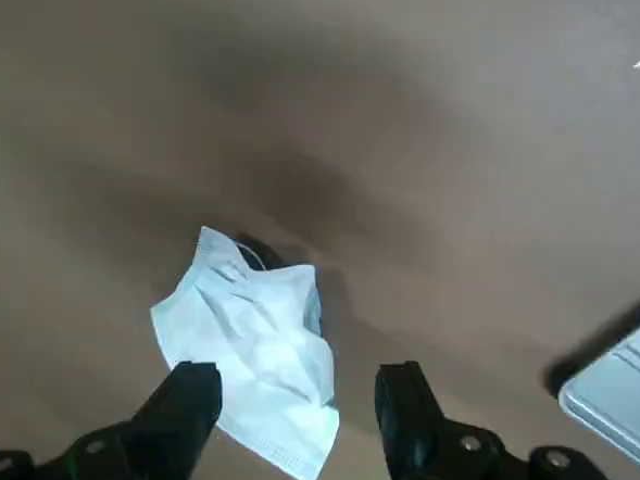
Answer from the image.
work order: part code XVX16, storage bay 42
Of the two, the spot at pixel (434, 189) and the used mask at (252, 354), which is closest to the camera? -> the spot at pixel (434, 189)
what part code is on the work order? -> the part code is XVX16.
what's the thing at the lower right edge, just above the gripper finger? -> a pale blue-white object with a rounded corner
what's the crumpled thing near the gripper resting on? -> the face mask is lying on a plain brownish-grey surface.
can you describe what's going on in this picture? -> two black gripper fingers reach in from the bottom over a plain brownish surface with soft shadows on it. a crumpled light blue face mask lies by the left finger, and part of a pale, rounded-corner object shows at the right edge.
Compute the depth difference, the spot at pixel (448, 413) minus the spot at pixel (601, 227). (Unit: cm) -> ~7.5 cm
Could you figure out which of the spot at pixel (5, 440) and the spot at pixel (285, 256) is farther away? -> the spot at pixel (5, 440)
